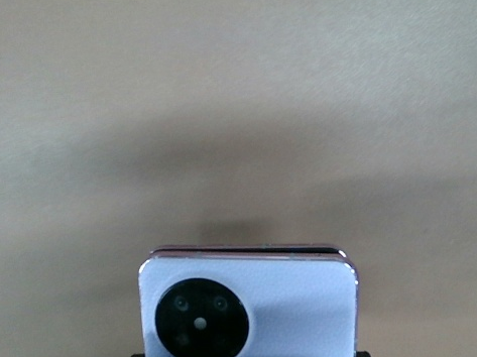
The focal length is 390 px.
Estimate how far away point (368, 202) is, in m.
0.22
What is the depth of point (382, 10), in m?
0.19
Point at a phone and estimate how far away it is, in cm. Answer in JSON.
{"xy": [248, 326], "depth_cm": 12.6}
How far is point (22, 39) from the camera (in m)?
0.20
